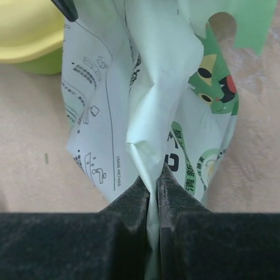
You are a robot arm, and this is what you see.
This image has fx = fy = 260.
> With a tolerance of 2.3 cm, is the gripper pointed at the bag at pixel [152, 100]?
No.
